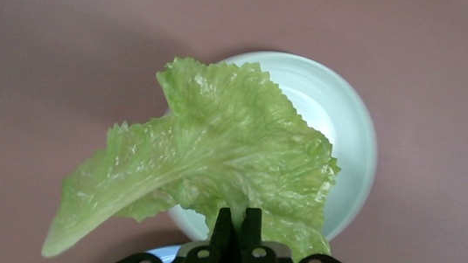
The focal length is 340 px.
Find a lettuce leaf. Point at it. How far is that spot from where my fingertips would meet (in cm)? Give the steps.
Where the fingertips would meet: at (239, 241), depth ≈ 16.4 cm
Lettuce leaf: at (234, 146), depth ≈ 15.6 cm
Ahead = object depth - fingertip depth = 15.6 - 16.4 = -0.8 cm
Right of the fingertips ≈ -0.2 cm
Down from the fingertips ≈ -4.7 cm
Distance = sqrt(ahead^2 + right^2 + down^2) = sqrt((-0.8)^2 + (-0.2)^2 + (-4.7)^2) = 4.8 cm
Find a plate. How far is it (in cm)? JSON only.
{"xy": [324, 100], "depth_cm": 32.2}
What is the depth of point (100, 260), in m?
0.329
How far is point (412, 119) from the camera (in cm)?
35.2
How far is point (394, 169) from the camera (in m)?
0.357
